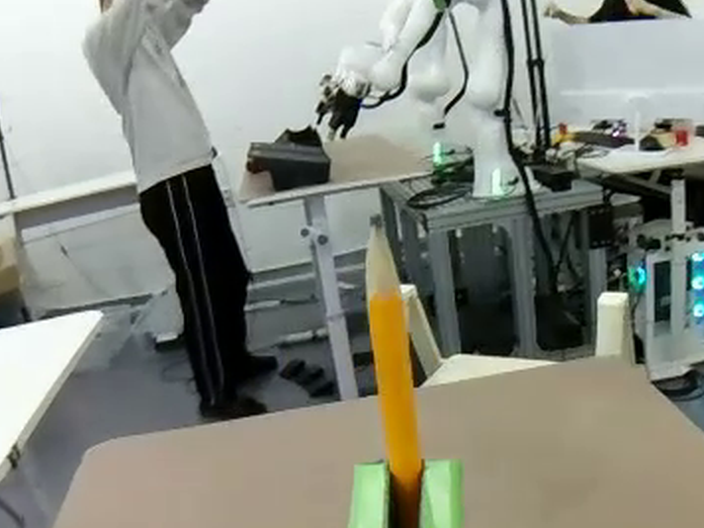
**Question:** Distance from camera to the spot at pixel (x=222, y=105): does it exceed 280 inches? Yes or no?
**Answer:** no

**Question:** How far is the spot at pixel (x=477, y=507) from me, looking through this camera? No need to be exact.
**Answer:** 22 inches

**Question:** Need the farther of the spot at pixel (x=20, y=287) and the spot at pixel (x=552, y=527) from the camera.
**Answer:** the spot at pixel (x=20, y=287)

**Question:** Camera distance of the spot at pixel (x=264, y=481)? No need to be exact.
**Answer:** 25 inches

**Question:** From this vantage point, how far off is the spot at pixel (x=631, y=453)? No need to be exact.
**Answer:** 23 inches

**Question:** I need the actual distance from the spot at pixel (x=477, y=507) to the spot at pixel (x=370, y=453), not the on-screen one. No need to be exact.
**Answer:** 5 inches

